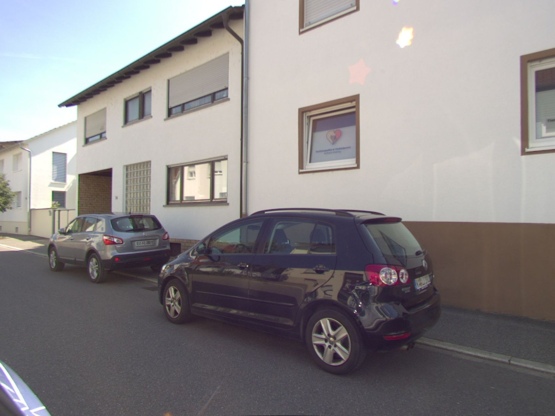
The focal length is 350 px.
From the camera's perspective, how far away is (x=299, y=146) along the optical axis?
7449mm

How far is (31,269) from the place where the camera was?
10.1 meters

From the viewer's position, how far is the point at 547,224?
4650mm

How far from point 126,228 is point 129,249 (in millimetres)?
925

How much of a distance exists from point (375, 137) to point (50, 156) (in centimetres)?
2670

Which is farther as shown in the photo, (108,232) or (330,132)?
(108,232)

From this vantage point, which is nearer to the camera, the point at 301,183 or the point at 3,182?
the point at 301,183

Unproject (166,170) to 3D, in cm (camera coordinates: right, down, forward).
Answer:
(-362, -120, 1141)

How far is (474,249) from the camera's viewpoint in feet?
17.1

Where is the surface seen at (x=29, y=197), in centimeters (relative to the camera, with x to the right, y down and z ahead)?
(-1733, -72, 2454)

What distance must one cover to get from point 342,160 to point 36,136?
96.0 feet

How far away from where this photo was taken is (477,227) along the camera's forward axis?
521cm

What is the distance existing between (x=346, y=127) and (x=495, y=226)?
329 centimetres

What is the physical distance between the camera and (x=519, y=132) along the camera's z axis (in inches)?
191

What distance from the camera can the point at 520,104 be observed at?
487 centimetres

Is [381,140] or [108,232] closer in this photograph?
[381,140]

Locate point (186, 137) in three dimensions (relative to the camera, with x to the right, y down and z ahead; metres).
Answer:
(-2.76, -2.09, 10.59)

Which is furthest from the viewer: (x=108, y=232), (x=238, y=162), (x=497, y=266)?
(x=238, y=162)

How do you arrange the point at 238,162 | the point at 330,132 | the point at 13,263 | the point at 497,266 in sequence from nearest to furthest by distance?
the point at 497,266, the point at 330,132, the point at 238,162, the point at 13,263

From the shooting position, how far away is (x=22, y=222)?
25.3 metres

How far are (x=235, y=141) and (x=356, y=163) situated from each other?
3.83 m

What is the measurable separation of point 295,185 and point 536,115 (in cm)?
430

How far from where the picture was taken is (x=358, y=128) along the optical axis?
22.6ft
